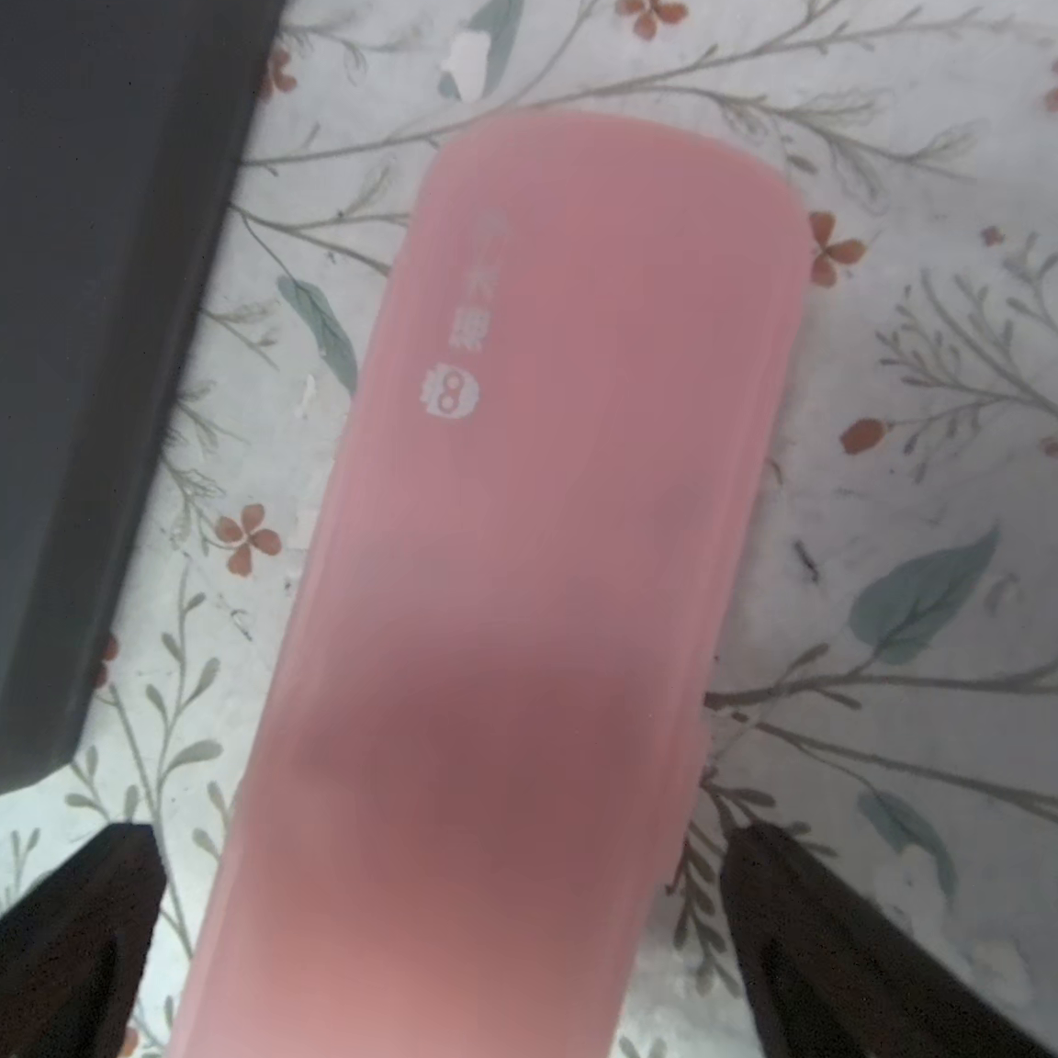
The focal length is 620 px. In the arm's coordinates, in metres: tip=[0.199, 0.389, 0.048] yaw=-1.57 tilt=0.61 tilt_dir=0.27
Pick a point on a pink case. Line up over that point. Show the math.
Pink case: at (481, 746)
Going straight down, the gripper lands at: (463, 823)
Offset right in the picture ≈ 0.003 m
Offset up in the picture ≈ 0.013 m
Picture right, in the arm's axes = (cos(yaw), sin(yaw)) = (cos(-1.57), sin(-1.57)) = (0.001, -1.000)
Picture up, in the arm's axes = (-sin(yaw), cos(yaw)) = (1.000, 0.001)
Move = offset right · picture right + offset up · picture up = 0.003 · (0.001, -1.000) + 0.013 · (1.000, 0.001) = (0.013, -0.003) m
Target = tip + move = (0.199, 0.389) + (0.013, -0.003) = (0.212, 0.386) m
Length of the move = √(0.013² + (-0.003)²) = 0.013 m
Lined up already (within 0.02 m)? 0.013 < 0.02, so yes
